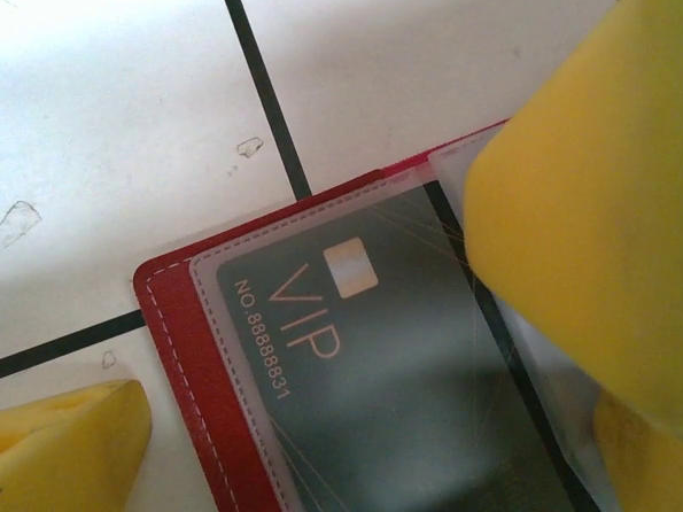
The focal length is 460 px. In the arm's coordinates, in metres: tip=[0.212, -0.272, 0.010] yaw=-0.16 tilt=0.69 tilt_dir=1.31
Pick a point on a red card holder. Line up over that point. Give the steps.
Red card holder: at (173, 340)
Spot straight below the gripper: (371, 404)
Error right in the picture ≈ -0.041 m
Error up in the picture ≈ 0.013 m
Picture right, in the arm's axes = (cos(yaw), sin(yaw)) = (cos(-0.16), sin(-0.16)) = (0.987, -0.159)
Picture up, in the arm's axes = (-sin(yaw), cos(yaw)) = (0.159, 0.987)
Move = error right * picture right + error up * picture up = -0.041 * (0.987, -0.159) + 0.013 * (0.159, 0.987) = (-0.038, 0.019) m
New position = tip + move = (0.212, -0.272) + (-0.038, 0.019) = (0.174, -0.253) m
Length of the move = sqrt((-0.038)^2 + 0.019^2) = 0.042 m
Lined up to begin with (within 0.02 m)? 0.042 >= 0.02, so no
